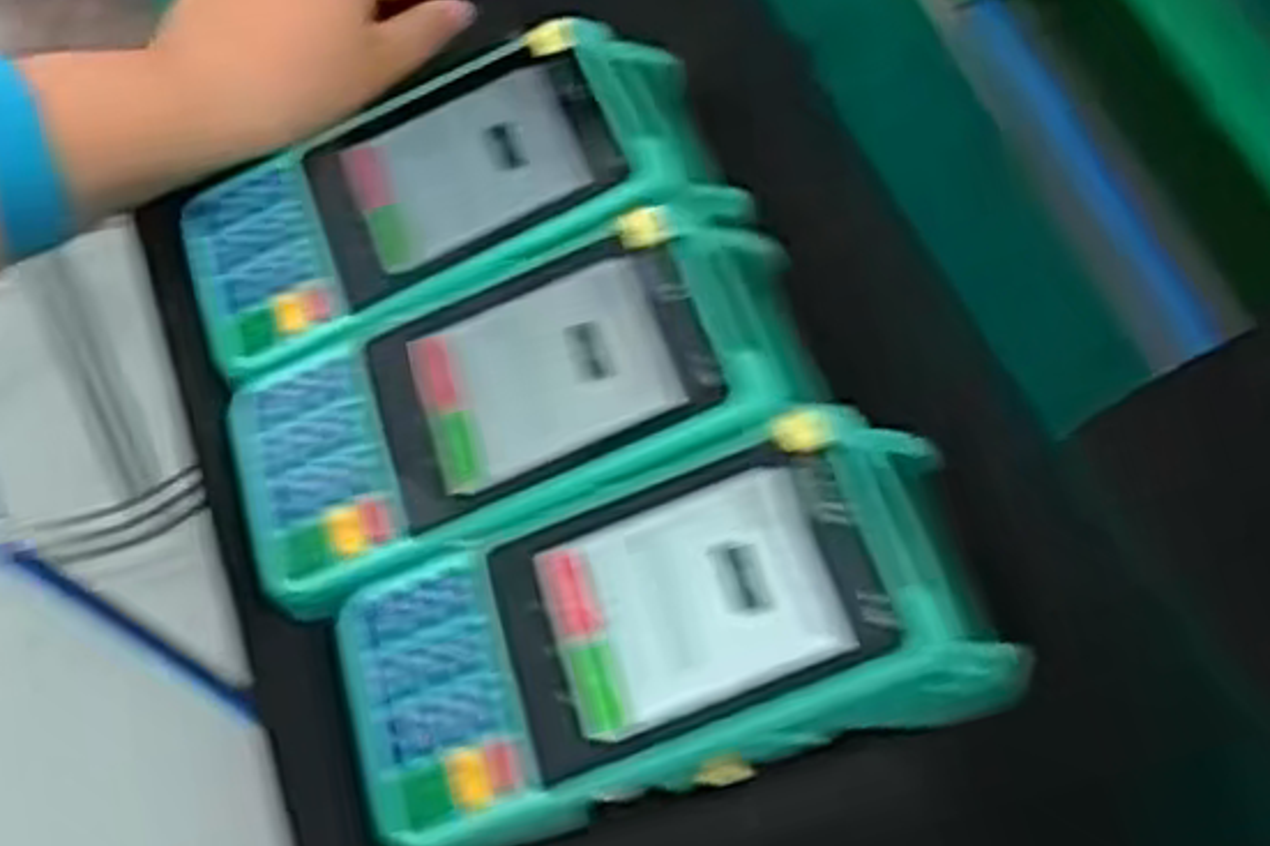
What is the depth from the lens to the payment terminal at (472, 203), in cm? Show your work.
Edge pixels: (190, 282), (685, 84)
True span across the view ~ 17.0 cm
Span in the image = sqrt((685 - 190)**2 + (282 - 84)**2) = 533 px
Focal length ~ 1500 px
Depth = focal length * true span / span in the image = 1500 * 17.0 / 533 = 47.8 cm
